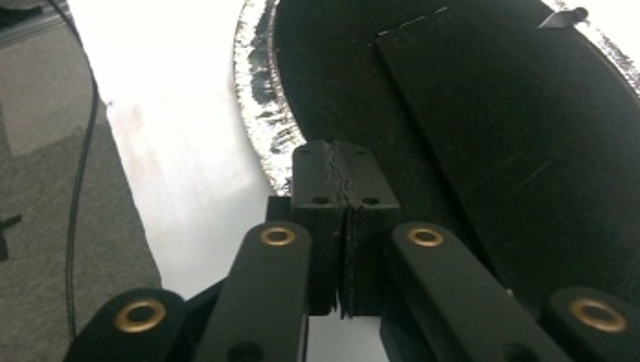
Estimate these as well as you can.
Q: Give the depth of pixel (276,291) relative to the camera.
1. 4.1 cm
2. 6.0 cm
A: 2
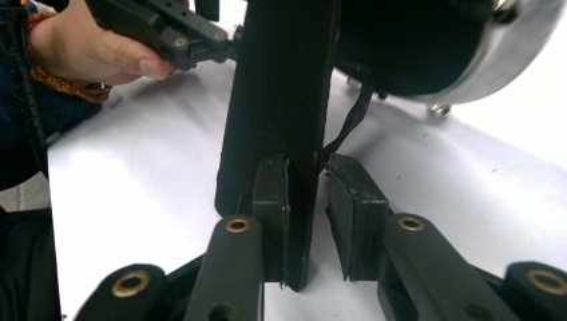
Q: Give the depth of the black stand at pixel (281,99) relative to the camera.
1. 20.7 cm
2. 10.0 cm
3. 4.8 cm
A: 2
